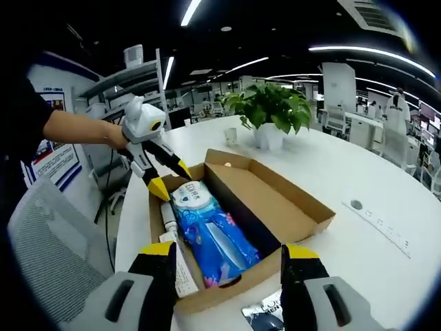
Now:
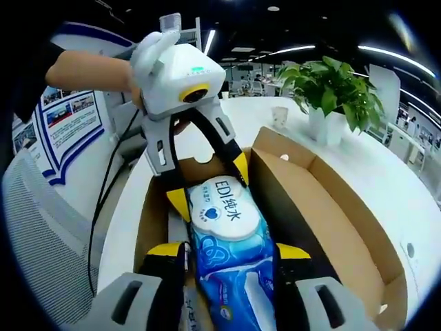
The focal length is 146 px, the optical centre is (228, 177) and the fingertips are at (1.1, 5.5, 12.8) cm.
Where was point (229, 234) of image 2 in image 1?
[196, 205]
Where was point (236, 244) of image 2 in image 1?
[200, 210]
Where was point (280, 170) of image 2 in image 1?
[223, 173]
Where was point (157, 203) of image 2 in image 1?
[154, 201]
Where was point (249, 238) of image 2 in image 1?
[206, 206]
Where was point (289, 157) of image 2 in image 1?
[231, 164]
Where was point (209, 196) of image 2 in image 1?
[183, 192]
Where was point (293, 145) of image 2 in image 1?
[232, 156]
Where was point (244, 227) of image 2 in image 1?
[202, 201]
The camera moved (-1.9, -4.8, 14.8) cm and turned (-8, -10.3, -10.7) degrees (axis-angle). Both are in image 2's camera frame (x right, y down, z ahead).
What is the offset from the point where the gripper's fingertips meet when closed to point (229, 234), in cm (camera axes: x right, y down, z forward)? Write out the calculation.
In image 1: (196, 205)
Lens distortion: small
Corrected for the turn = (196, 205) rotated by (8, 10.3, 10.7) degrees = (220, 180)
Disparity in y = 180 - 234 = -54 px
Pixels from centre = 180 - 177 = 3 px
Depth = (focal length · move down - pixels from centre · move ahead) / disparity = (146 · (-4.8) - 3 · 14.8) / (-54) = (-700.8 - 44.4) / (-54) = -745.2 / (-54) = 13.8 cm
Right of the camera ≈ 0.2 cm
Down from the camera ≈ 5.7 cm
Offset = (right, down, depth) - fingertips = (0.2, 5.7, 13.8) - (1.1, 5.5, 12.8) = (-0.9, 0.2, 1.0) cm
Between the fingers? maybe
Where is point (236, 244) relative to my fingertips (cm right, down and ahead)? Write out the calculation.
In image 1: (200, 210)
Lens distortion: too large to triangulate
Estimated depth ≈ 13.3 cm
Right of the camera ≈ 0.8 cm
Down from the camera ≈ 6.6 cm
Offset = (right, down, depth) - fingertips = (0.8, 6.6, 13.3) - (1.1, 5.5, 12.8) = (-0.3, 1.1, 0.5) cm
Between the fingers? maybe
